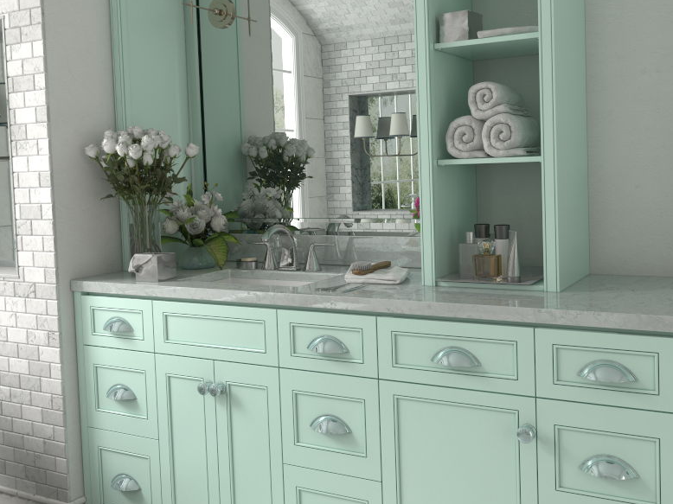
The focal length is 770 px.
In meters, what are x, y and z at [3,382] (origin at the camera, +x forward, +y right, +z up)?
(3.48, -1.46, -0.57)

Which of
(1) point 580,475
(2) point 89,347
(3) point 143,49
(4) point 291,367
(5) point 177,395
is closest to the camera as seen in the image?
(1) point 580,475

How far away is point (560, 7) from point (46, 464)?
2.78 m

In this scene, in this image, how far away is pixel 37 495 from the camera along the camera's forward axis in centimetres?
344

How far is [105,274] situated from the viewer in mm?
3450

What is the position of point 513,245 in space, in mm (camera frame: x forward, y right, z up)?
(2610, 608, 21)

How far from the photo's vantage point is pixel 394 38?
3.19 metres

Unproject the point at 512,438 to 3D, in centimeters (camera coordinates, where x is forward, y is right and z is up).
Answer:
(236, 54, -57)

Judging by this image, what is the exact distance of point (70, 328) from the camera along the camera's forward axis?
10.9 feet

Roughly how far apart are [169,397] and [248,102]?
1.40 metres

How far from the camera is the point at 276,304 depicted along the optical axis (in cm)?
276

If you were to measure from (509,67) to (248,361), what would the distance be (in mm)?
1510

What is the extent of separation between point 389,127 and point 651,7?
3.72 ft

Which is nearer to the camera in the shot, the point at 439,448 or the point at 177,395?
the point at 439,448

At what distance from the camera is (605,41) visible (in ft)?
9.03

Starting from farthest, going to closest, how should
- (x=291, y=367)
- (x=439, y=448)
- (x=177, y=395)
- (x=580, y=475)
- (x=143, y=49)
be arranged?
(x=143, y=49) > (x=177, y=395) > (x=291, y=367) > (x=439, y=448) > (x=580, y=475)

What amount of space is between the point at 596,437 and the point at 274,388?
3.73 feet

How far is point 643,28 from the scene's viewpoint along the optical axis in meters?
2.68

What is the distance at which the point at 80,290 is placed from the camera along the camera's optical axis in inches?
129

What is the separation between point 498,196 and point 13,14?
2146 mm

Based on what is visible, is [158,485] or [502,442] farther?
[158,485]

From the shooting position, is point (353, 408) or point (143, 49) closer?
point (353, 408)

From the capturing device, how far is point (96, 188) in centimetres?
340
